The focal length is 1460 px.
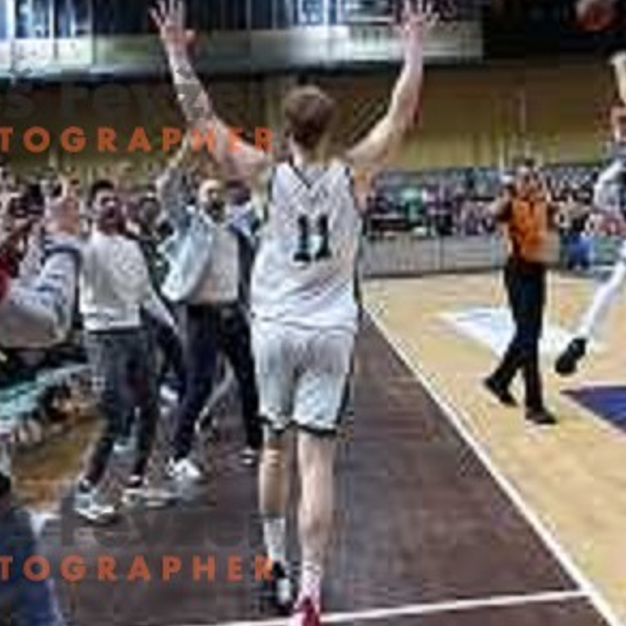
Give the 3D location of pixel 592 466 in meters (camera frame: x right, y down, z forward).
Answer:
(1.29, 0.71, 6.77)

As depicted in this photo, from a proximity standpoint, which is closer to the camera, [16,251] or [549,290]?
[16,251]

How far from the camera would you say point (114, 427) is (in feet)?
20.9

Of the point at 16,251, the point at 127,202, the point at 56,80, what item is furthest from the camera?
the point at 127,202

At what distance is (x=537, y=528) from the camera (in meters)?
5.77

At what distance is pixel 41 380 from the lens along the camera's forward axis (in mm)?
7733

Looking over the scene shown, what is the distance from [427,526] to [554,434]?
6.17 feet

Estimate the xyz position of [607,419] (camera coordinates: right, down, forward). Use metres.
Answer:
(1.57, 0.56, 7.82)

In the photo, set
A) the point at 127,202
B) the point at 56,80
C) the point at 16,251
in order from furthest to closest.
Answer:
1. the point at 127,202
2. the point at 56,80
3. the point at 16,251

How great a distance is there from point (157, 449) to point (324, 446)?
3.70 meters

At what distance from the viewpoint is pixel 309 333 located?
4.23 m

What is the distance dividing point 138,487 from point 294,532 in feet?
3.30

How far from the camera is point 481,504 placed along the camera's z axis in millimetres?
6229

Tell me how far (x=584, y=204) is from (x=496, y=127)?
528 millimetres

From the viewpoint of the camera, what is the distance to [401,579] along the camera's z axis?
203 inches

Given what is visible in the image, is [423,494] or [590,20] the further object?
[423,494]

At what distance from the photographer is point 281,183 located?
4.18m

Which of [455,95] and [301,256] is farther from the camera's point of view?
[455,95]

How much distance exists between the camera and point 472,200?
6.67 m

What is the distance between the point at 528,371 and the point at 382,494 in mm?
1474

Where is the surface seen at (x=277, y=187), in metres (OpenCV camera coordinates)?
(-0.10, -0.36, 4.19)

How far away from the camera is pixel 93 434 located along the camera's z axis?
26.7 ft

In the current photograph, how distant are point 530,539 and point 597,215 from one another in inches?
57.5
